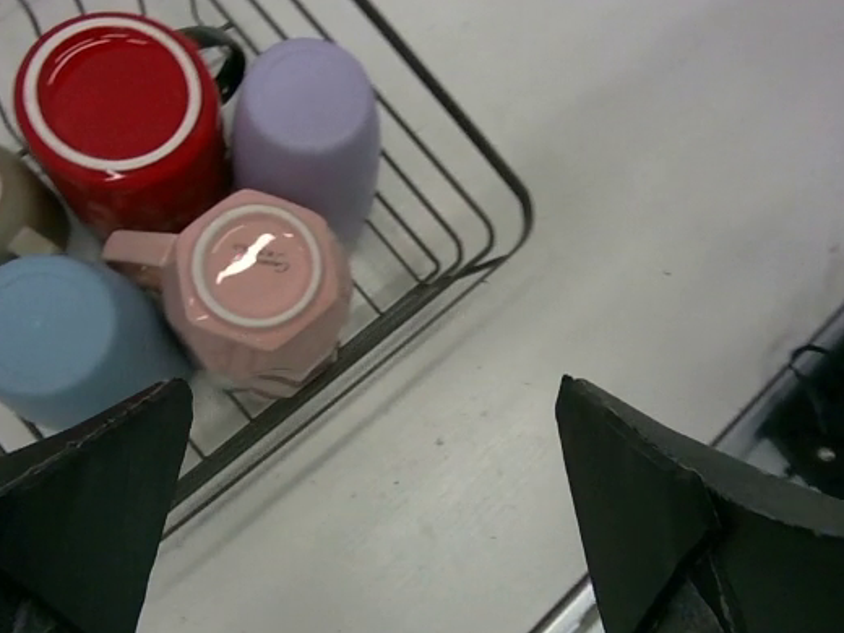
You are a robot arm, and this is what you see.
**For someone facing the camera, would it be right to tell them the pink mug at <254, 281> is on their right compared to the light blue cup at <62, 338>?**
no

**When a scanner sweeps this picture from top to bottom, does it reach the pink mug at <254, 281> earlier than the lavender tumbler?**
no

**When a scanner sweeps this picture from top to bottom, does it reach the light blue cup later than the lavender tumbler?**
yes

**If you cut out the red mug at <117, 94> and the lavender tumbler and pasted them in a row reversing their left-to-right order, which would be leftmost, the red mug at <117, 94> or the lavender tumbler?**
the lavender tumbler

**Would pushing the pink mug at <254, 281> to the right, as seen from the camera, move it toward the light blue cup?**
no

